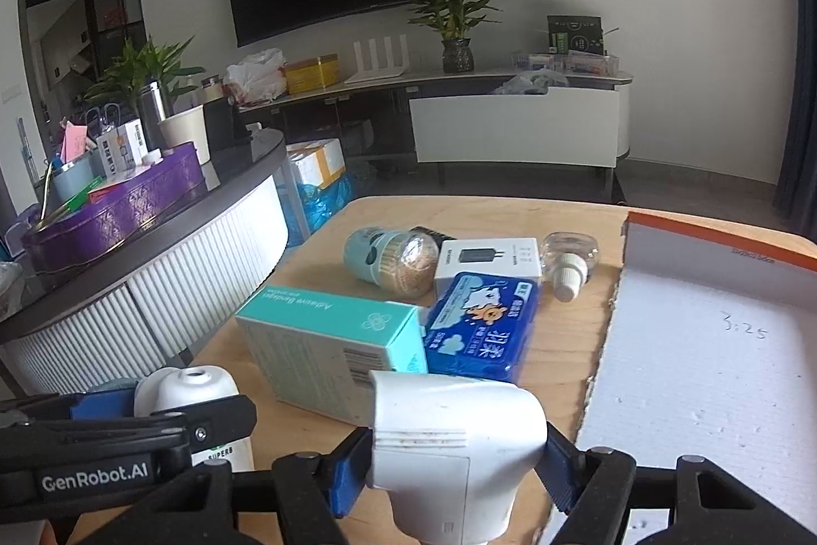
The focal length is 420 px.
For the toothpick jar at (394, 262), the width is 4.4 cm.
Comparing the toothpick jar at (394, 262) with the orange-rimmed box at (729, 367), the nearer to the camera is the orange-rimmed box.
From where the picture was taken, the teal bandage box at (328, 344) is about 18.4 cm away.
